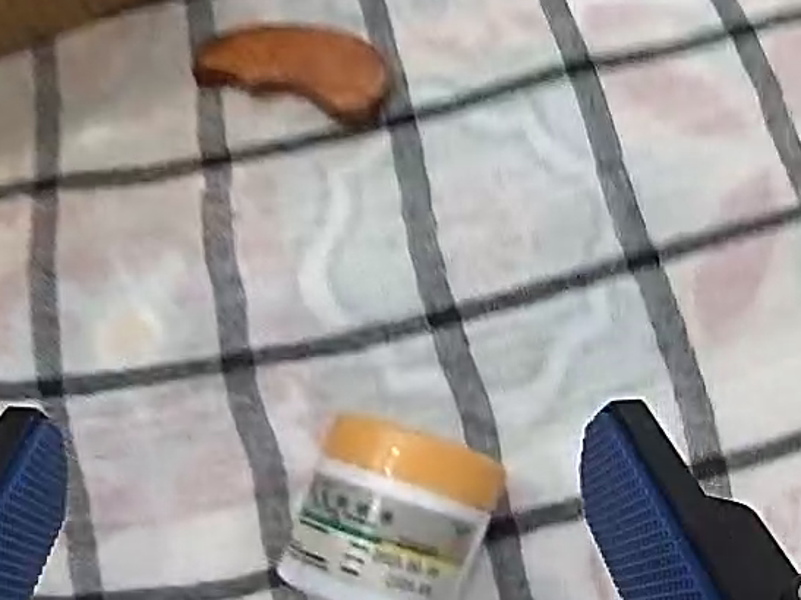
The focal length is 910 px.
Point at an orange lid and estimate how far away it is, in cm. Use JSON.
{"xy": [415, 455], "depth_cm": 17.4}
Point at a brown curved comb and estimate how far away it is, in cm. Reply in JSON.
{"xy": [296, 72], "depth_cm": 24.3}
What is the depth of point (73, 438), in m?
0.222
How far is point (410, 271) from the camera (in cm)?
22.9
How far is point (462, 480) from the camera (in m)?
0.173
